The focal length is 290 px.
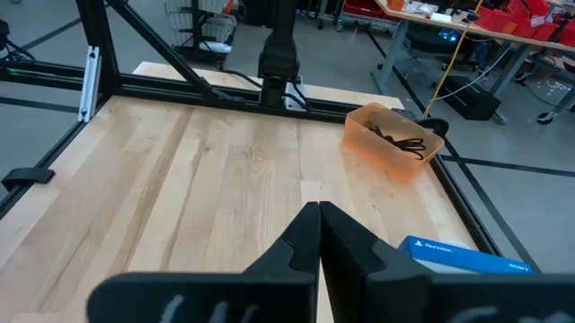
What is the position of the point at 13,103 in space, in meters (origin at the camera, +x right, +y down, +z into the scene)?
(-1.715, -0.365, 1.786)

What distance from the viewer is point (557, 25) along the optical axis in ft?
7.20

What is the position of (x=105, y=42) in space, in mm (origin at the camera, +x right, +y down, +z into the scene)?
(-366, -239, 573)

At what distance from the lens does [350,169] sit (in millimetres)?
590

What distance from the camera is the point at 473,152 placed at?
226.6 cm

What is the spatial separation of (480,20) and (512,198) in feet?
4.58

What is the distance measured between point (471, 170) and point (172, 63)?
2159 millimetres

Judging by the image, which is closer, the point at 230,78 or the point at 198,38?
the point at 230,78

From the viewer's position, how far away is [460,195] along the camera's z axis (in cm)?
55.6

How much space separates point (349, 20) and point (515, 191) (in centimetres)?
306.0

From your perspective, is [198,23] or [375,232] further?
[198,23]

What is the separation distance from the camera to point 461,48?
3.40 meters

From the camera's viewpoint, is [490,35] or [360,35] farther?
[360,35]

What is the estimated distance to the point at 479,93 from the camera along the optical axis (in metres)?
2.63

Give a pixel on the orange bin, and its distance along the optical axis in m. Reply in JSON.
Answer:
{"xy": [393, 144], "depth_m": 0.570}

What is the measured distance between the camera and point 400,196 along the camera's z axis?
21.79 inches

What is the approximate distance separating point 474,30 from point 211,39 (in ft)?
6.99

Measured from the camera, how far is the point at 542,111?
3115mm
